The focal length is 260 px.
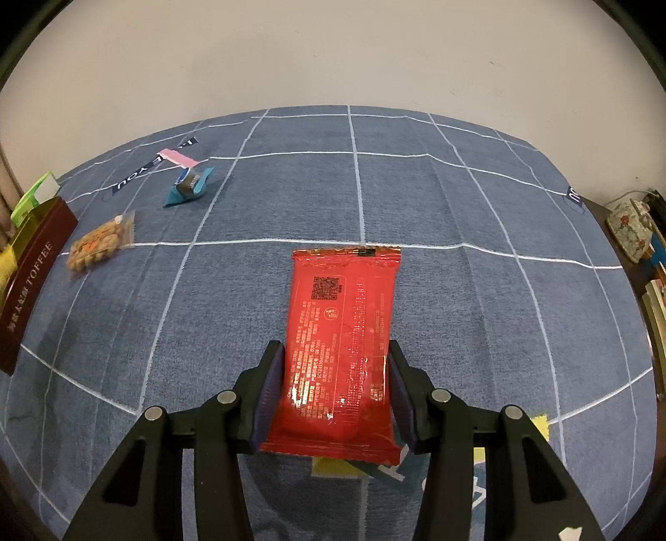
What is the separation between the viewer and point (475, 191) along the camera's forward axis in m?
0.205

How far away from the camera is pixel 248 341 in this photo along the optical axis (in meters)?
0.129

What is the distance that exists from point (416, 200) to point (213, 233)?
0.160 m

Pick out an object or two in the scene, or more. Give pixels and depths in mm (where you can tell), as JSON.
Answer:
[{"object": "cloth", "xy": [458, 209], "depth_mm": 188}, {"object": "blue wrapped sweet", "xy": [189, 187], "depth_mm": 183}, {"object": "red snack packet", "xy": [343, 333], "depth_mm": 113}, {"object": "toffee box", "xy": [33, 274]}, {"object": "pink strip", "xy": [178, 157], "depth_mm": 256}]

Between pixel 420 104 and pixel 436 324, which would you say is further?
pixel 420 104

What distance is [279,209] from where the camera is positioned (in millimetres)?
186

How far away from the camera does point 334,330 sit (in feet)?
0.376

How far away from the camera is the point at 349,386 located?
0.334 feet

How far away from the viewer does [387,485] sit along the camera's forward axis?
87mm

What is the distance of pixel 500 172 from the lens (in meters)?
0.232

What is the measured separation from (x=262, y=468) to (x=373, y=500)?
0.173ft

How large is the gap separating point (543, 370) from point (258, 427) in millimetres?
160

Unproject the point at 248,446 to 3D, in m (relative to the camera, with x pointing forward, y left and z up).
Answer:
(0.061, 0.025, -0.048)

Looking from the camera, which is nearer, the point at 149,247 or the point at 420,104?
the point at 149,247

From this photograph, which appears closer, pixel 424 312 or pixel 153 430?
pixel 153 430

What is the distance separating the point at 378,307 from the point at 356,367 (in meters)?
0.030

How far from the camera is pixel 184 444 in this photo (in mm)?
61

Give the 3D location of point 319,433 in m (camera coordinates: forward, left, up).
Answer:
(0.095, 0.005, -0.064)
